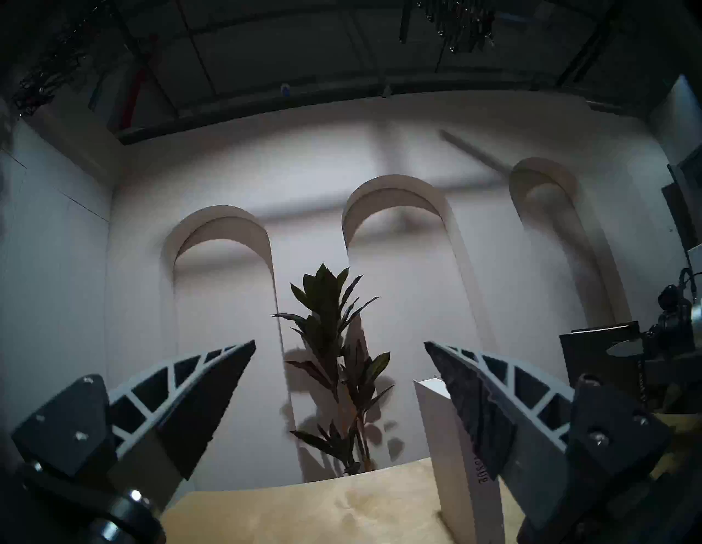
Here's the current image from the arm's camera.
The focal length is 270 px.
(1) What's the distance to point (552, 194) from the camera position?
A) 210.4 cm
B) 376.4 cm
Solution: A
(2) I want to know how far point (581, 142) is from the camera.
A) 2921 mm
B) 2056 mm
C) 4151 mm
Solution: B
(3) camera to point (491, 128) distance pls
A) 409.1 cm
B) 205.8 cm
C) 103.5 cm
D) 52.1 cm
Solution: B
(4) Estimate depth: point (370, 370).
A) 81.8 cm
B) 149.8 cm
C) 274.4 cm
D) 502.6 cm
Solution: B
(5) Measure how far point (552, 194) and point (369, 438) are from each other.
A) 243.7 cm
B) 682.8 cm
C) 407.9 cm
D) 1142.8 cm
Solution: A
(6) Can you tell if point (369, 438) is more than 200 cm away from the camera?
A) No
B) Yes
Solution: A
